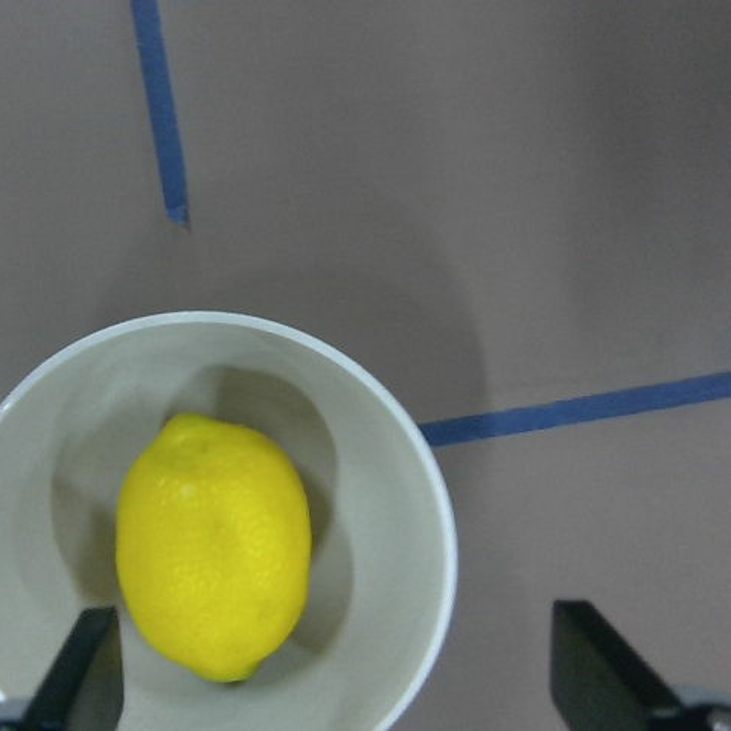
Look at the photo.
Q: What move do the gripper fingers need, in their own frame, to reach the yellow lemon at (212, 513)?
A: left: 0.034 m, up: 0.002 m, forward: 0.070 m
